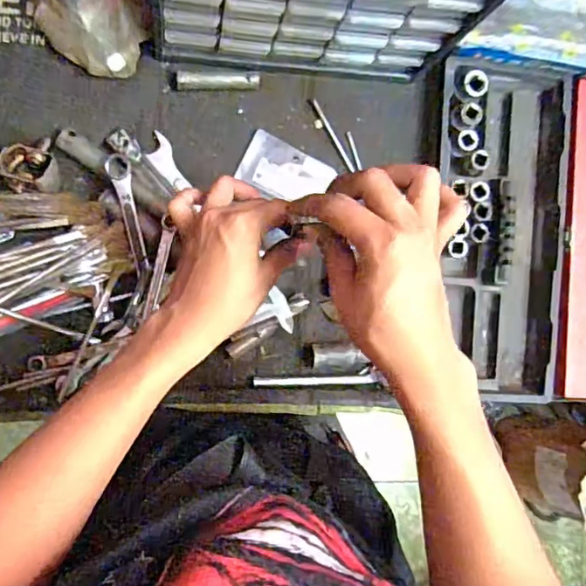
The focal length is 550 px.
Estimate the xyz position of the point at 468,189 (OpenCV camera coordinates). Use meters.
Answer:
(0.194, -0.116, 0.627)

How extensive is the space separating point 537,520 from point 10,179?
1565 mm

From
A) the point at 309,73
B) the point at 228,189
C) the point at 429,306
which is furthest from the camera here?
the point at 309,73

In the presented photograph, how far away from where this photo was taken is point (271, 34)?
1.787ft

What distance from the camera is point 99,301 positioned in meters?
0.54

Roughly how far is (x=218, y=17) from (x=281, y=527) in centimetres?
44.8

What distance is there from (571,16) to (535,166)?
162 millimetres

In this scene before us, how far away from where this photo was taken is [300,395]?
0.59 meters

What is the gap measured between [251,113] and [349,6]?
15.4 cm

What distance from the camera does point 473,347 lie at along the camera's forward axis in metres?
0.66

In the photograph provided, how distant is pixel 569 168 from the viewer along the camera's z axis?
2.174 ft

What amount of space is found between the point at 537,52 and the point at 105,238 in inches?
19.57

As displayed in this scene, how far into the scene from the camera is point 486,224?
639mm

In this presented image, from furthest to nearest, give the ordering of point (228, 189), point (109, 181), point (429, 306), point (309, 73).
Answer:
point (309, 73) > point (109, 181) > point (228, 189) > point (429, 306)

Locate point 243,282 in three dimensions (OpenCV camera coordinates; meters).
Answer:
(-0.039, -0.008, 0.417)

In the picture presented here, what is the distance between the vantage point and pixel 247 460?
1.375 feet

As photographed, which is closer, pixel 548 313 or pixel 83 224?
pixel 83 224

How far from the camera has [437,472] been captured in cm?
35.3

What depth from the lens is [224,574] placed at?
29.3cm

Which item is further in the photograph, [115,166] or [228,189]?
[115,166]

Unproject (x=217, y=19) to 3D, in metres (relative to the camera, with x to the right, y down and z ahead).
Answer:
(-0.073, -0.260, 0.517)

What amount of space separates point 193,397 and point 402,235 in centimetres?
30.7

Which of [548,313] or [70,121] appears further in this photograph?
[548,313]
